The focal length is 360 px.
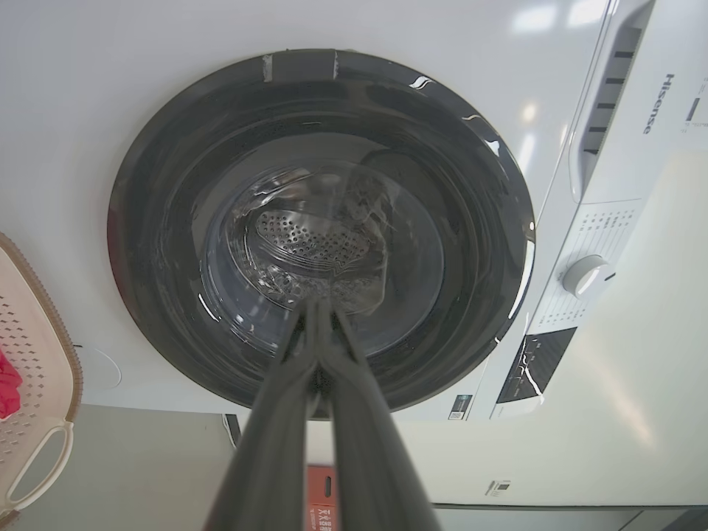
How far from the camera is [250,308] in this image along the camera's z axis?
52.7 cm

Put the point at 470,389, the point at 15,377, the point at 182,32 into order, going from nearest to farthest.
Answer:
the point at 182,32 → the point at 15,377 → the point at 470,389

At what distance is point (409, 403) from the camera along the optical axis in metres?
0.548

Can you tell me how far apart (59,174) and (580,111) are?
597mm

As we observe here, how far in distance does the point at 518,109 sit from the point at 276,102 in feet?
0.833

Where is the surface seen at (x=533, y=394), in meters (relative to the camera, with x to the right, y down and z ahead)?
(0.316, 0.228, 0.656)

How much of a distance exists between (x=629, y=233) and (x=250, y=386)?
566mm

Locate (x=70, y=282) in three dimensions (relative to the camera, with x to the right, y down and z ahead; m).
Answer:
(-0.406, 0.023, 0.481)

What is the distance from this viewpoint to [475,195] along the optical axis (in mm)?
408

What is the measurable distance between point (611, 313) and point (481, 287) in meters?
0.359

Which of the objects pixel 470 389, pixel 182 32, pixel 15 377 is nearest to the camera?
pixel 182 32

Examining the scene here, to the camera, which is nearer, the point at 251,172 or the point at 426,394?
the point at 251,172

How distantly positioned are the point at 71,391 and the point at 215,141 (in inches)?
15.68

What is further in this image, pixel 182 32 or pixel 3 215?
pixel 3 215

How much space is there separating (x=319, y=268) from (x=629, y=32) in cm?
41.9

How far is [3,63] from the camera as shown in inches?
13.70

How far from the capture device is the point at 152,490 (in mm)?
928

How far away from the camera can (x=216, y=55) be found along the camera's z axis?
357 millimetres

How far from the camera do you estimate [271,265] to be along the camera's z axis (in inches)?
19.89

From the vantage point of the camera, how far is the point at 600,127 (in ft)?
1.384

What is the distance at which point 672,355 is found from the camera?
740 millimetres

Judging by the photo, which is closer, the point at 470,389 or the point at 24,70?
the point at 24,70

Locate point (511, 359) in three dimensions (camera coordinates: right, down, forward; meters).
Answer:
(0.253, 0.153, 0.603)
